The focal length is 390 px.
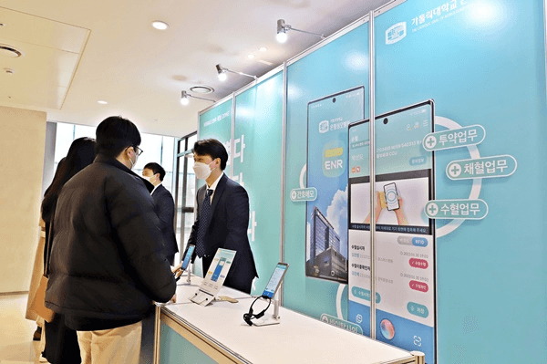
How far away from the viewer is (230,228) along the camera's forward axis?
2.71 meters

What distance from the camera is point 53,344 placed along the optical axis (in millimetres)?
2359

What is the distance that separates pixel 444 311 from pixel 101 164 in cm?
187

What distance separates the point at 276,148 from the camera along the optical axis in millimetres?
3695

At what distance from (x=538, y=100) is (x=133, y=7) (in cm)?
295

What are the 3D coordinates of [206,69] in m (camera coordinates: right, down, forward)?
(-0.78, -1.30, 4.51)

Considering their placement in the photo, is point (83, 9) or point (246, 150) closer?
point (83, 9)

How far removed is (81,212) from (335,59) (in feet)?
7.10

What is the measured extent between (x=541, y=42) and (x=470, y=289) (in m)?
1.20

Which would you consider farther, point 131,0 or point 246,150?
point 246,150

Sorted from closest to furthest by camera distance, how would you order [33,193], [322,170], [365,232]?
1. [365,232]
2. [322,170]
3. [33,193]

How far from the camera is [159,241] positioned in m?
1.68

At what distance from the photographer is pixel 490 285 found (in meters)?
1.86

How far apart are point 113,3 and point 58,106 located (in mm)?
3760

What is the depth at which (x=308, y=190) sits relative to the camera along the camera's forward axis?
3178 mm

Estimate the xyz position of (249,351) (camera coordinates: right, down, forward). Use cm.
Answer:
(-8, 59, 134)

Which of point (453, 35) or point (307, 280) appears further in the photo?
point (307, 280)

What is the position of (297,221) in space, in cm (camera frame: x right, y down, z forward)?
(21, 33, 331)

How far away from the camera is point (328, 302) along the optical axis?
9.46 ft

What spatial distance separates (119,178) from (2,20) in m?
2.82

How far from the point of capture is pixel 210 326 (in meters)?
1.64

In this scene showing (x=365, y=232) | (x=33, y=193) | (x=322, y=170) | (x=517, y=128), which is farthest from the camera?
(x=33, y=193)

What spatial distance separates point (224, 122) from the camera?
15.5ft
